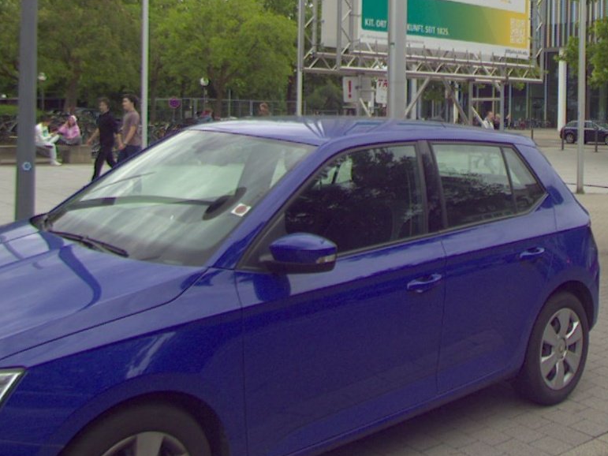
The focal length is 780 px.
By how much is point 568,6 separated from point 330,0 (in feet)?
231

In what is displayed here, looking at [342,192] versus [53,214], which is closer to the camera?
[53,214]

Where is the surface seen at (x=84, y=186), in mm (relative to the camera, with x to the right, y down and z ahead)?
(-1057, -200, 3912)

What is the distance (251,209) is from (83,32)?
22.4 meters

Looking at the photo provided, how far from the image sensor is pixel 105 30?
24.6 meters

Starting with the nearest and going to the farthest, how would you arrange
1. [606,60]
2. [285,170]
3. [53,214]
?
[285,170]
[53,214]
[606,60]

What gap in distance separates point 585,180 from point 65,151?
46.8 ft

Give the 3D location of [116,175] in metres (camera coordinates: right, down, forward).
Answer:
(-0.92, -0.26, 3.95)

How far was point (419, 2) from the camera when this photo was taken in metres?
8.52

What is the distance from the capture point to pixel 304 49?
8.30 m

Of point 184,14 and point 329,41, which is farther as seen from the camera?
point 184,14

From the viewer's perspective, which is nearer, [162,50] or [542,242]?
[542,242]

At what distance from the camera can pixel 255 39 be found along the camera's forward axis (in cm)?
2679

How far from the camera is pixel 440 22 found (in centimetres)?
875

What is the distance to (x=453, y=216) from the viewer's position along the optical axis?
14.5ft

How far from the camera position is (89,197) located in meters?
3.83

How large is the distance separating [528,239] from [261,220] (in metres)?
5.33

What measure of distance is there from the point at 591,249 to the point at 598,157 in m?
20.8

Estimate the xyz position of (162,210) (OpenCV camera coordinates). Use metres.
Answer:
(-0.73, -0.10, 4.20)

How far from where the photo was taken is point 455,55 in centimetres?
983

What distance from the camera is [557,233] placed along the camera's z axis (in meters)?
9.69

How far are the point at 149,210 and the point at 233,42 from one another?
26.8m

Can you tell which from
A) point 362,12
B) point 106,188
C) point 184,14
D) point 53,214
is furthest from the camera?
point 184,14
